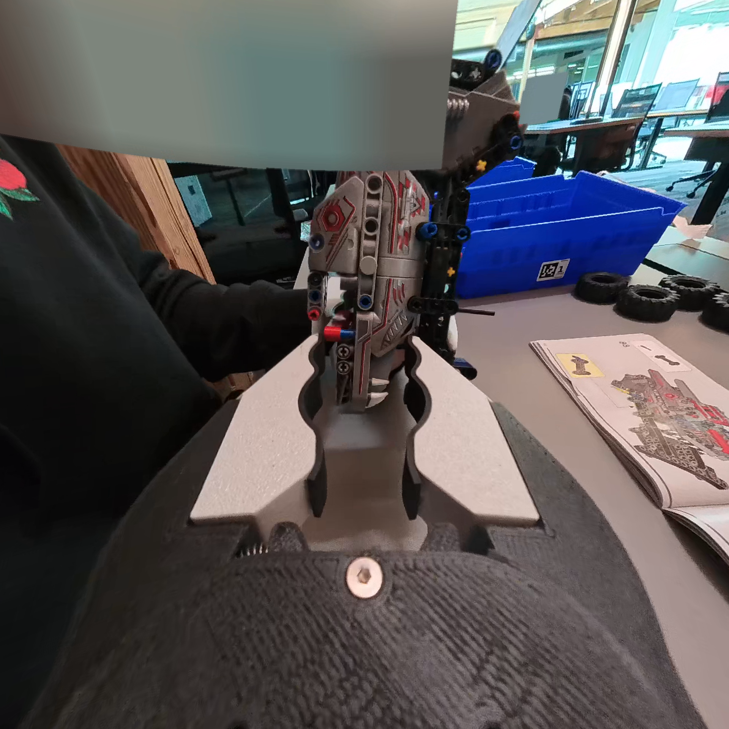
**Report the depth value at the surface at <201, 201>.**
Approximately 3.033 meters.

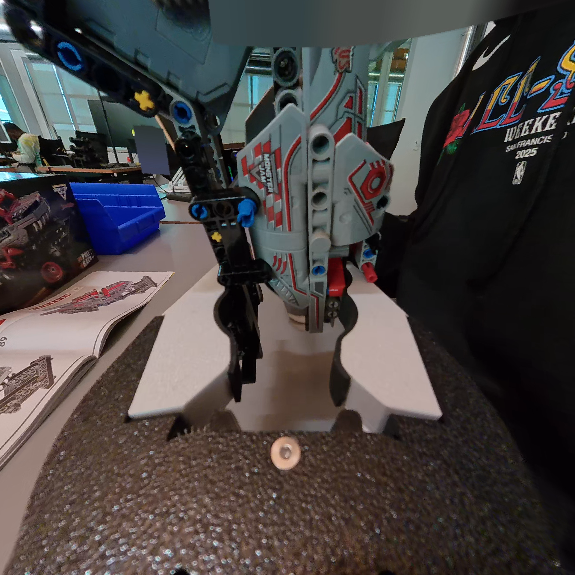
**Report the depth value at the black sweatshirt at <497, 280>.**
Approximately 0.186 meters.

